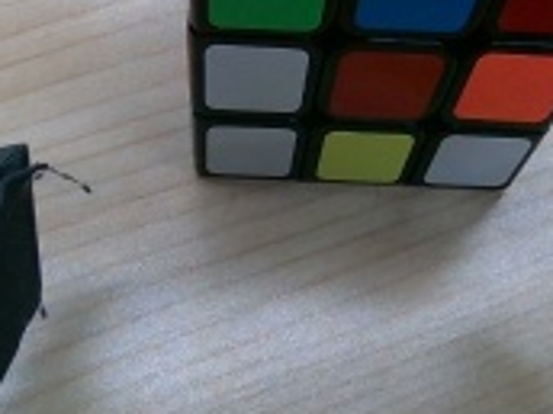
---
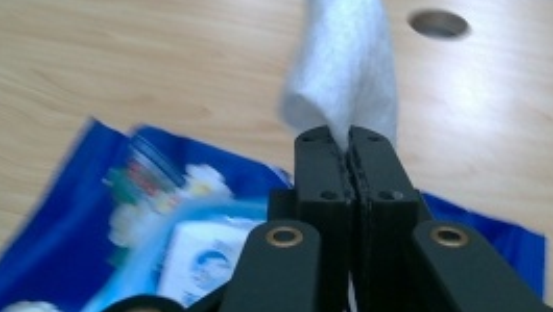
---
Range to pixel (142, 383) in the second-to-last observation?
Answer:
10.6 cm.
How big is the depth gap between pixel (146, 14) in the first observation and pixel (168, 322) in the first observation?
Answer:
3.2 cm.
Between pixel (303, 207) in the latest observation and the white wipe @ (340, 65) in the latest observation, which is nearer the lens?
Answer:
Pixel (303, 207) in the latest observation.
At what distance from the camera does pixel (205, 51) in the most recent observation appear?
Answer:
34.7 cm.
